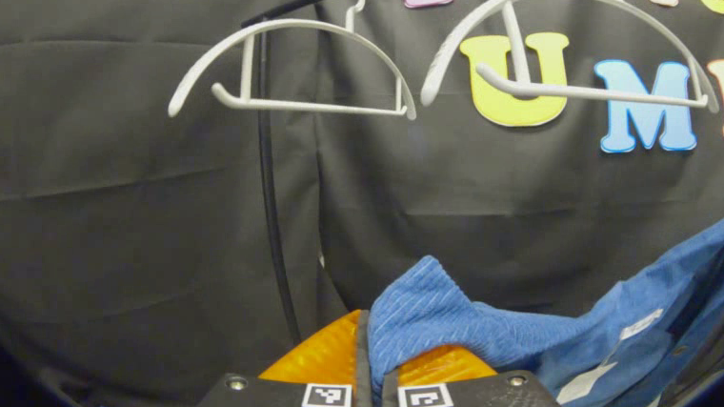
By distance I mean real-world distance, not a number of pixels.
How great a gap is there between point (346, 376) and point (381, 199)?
2.687ft

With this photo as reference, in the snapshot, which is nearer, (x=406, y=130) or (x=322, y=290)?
(x=406, y=130)

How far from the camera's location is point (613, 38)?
0.509 m

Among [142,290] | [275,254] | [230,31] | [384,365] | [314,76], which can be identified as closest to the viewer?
[384,365]

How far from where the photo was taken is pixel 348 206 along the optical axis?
95.3 centimetres

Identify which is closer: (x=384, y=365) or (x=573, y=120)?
(x=384, y=365)

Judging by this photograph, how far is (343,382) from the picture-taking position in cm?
8.4

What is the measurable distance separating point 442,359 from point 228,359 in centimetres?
98.1

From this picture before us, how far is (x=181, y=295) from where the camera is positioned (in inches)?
27.82

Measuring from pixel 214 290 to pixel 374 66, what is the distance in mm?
918

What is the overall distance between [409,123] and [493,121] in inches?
9.62

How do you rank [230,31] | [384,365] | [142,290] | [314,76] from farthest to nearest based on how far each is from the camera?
1. [314,76]
2. [230,31]
3. [142,290]
4. [384,365]

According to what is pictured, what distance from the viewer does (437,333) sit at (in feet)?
0.366

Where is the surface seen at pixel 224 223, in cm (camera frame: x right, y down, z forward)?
(-38.6, 7.6, 79.9)

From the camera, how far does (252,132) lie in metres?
0.835

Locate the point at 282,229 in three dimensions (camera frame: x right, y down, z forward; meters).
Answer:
(-0.244, 0.095, 0.916)

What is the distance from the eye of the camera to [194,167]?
713 millimetres

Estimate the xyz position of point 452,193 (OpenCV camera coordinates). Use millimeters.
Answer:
(245, -25, 807)

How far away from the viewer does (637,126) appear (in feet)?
1.737

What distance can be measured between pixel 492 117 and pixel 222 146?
2.460ft

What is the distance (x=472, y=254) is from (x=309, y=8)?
3.709 feet

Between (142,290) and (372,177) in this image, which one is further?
(372,177)

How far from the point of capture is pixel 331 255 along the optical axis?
101.1cm
